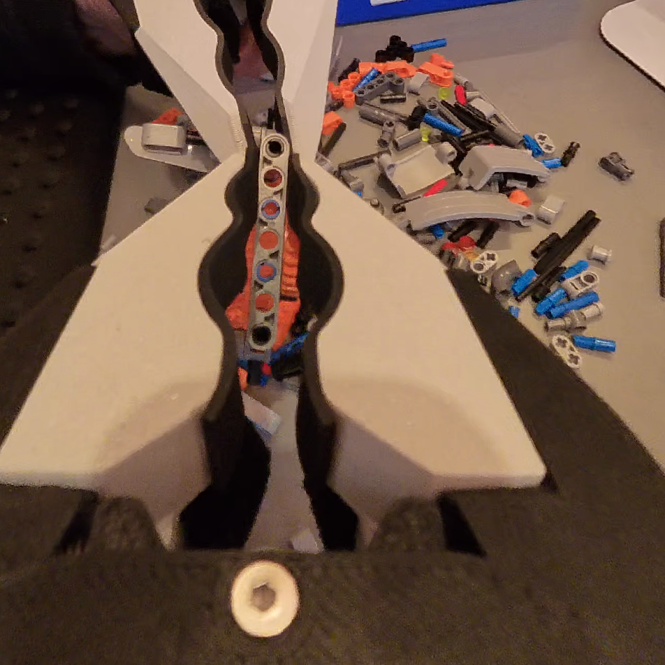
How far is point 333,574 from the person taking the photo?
0.058 m

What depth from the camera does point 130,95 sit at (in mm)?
357

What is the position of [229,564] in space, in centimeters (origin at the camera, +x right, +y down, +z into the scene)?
(-1.0, 2.0, 5.7)

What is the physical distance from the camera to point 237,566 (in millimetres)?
57

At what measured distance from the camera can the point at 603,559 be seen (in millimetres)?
66

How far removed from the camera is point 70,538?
2.43 inches

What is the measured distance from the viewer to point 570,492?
7.1 centimetres

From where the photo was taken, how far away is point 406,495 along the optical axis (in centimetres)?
7.3

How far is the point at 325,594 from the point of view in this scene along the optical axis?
0.057 meters

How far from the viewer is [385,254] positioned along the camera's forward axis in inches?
3.87
